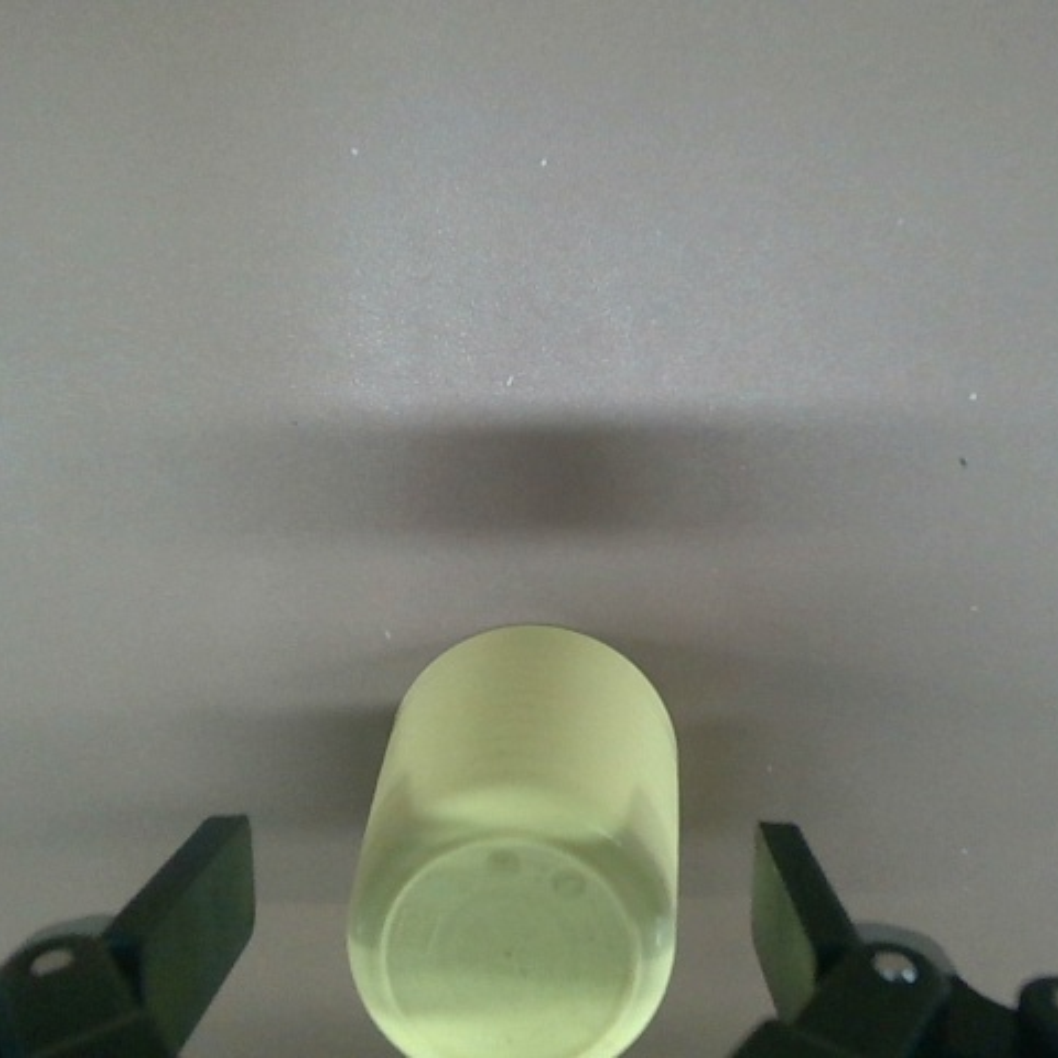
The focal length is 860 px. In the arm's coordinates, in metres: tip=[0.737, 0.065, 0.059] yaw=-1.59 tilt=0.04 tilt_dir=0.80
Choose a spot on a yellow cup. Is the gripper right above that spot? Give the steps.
Yellow cup: at (510, 931)
Going straight down, the gripper lands at: (511, 842)
Error right in the image: about 0.002 m
Error up in the image: about -0.003 m
Image right, in the arm's axes = (cos(yaw), sin(yaw)) = (cos(-1.59), sin(-1.59)) = (-0.019, -1.000)
Image up, in the arm's axes = (-sin(yaw), cos(yaw)) = (1.000, -0.019)
Move = error right * image right + error up * image up = 0.002 * (-0.019, -1.000) + (-0.003) * (1.000, -0.019) = (-0.003, -0.002) m
Target = tip + move = (0.737, 0.065) + (-0.003, -0.002) = (0.734, 0.063) m
Distance to move = sqrt((-0.003)^2 + (-0.002)^2) = 0.004 m
Lined up (within 0.02 m)? 0.004 < 0.02, so yes
